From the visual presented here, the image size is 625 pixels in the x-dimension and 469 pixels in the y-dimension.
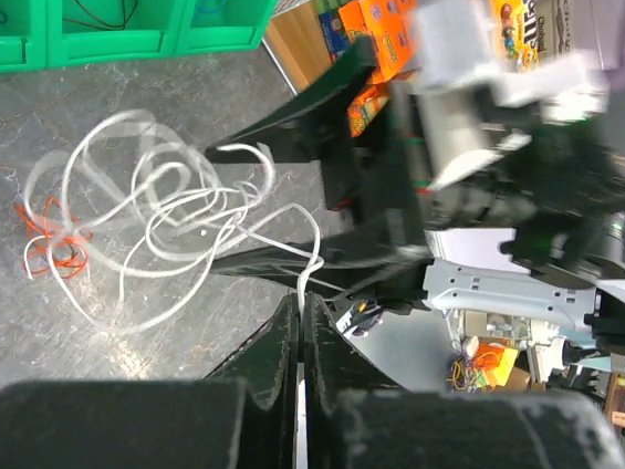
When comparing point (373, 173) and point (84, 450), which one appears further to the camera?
point (373, 173)

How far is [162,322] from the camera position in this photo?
1.516 ft

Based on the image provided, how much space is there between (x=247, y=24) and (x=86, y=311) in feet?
1.163

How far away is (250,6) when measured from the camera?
19.23 inches

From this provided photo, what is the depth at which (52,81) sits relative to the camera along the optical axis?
38.2cm

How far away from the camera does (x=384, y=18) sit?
1.828 ft

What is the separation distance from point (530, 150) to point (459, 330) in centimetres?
86.2

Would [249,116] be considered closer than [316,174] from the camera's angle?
Yes

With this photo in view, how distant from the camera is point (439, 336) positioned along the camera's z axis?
0.944 metres

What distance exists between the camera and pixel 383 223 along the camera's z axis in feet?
0.667

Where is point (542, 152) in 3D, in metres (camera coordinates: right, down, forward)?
(0.117, -0.042, 0.221)

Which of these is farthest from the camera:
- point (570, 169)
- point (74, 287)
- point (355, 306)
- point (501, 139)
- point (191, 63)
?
point (355, 306)

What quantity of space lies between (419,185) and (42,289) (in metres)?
0.344

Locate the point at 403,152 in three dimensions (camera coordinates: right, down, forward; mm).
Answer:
(44, -40, 210)

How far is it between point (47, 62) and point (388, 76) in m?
0.391

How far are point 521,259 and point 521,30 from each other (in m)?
0.295

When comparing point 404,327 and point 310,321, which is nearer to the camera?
point 310,321

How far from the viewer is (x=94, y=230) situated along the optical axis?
0.410 metres

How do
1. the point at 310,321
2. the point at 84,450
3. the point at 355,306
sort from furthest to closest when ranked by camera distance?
the point at 355,306 → the point at 310,321 → the point at 84,450

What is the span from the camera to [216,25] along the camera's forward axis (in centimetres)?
50.4

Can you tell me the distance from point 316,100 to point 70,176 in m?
0.273

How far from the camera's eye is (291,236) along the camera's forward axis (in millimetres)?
609

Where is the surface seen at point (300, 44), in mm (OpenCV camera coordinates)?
(-17, -260, 598)
